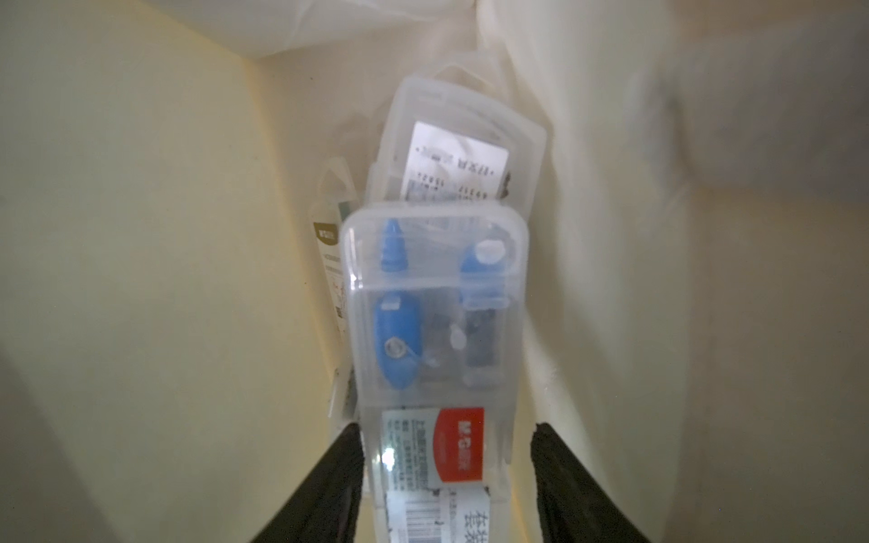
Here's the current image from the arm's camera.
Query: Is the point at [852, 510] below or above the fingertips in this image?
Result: In the image, the point at [852, 510] is below the fingertips.
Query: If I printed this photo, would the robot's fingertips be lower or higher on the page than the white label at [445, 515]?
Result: In the photo, the robot's fingertips appear higher than the white label at [445, 515].
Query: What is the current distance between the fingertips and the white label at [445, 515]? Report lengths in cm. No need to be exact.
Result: From the fingertips, the distance to the white label at [445, 515] comes to 3 cm.
